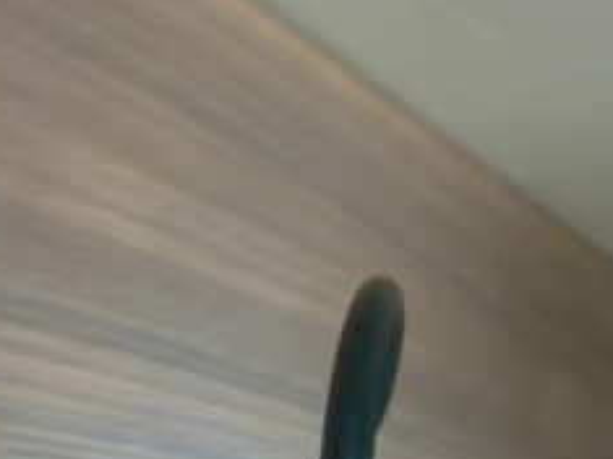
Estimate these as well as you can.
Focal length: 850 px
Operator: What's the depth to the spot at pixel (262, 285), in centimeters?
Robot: 46.7
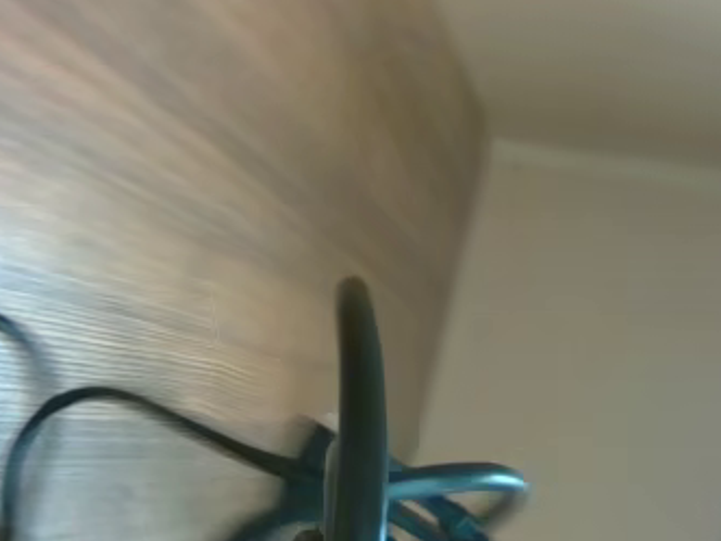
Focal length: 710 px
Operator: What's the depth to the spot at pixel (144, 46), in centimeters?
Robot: 32.0
